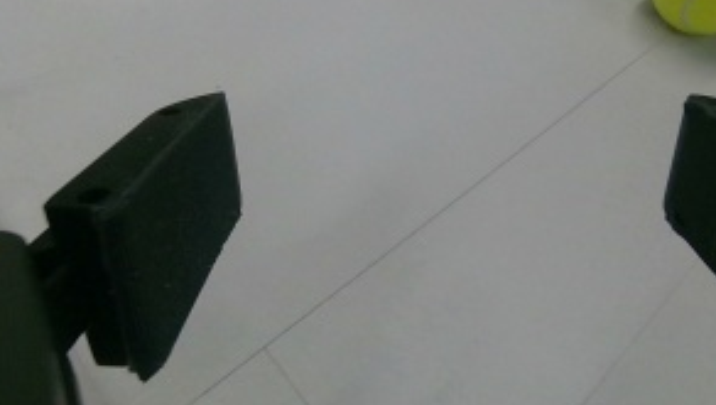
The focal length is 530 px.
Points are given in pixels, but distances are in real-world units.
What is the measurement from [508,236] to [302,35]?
147mm

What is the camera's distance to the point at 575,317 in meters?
0.21

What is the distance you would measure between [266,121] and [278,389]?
11.5 centimetres

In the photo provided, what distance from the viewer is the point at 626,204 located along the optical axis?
0.784 ft

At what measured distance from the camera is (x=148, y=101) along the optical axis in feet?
0.81

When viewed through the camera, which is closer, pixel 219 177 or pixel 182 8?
pixel 219 177

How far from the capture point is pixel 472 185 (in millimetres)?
237

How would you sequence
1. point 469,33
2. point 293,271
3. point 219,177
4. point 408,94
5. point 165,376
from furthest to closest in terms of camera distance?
point 469,33, point 408,94, point 293,271, point 165,376, point 219,177

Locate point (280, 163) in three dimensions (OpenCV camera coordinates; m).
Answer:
(-0.033, -0.017, 0.234)

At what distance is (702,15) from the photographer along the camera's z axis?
27.6 centimetres

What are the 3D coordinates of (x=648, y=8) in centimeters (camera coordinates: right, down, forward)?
(18.7, -12.5, 31.6)

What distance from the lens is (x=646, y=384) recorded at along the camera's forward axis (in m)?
0.20

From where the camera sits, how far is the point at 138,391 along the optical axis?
18.5cm

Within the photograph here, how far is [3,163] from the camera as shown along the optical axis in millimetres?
224

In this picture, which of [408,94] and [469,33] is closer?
[408,94]

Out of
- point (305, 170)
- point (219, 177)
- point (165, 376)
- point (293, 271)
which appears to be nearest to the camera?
point (219, 177)

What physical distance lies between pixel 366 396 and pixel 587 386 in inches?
3.27

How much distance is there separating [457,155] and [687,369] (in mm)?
130

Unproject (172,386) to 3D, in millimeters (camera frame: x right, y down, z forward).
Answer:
(-60, 60, 186)

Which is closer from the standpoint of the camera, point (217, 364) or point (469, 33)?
point (217, 364)

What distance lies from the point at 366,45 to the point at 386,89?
0.03 m

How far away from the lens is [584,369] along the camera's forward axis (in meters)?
0.20

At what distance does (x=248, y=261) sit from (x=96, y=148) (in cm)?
8.2
